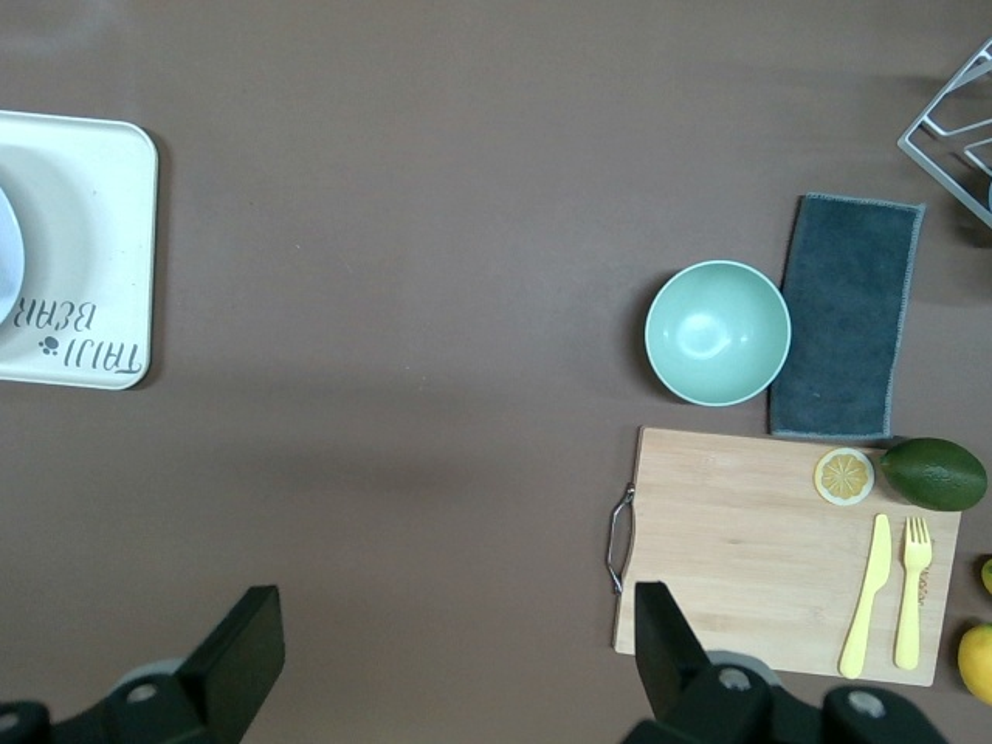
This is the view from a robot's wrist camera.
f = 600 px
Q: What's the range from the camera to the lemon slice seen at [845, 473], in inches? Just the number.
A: 23.2
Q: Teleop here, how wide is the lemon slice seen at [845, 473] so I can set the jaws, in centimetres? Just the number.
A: 5.8
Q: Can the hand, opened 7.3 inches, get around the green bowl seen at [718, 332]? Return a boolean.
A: True
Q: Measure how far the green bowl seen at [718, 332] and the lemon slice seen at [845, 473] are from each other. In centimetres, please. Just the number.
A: 19.0
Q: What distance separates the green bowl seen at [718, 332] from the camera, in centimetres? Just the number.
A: 58.3
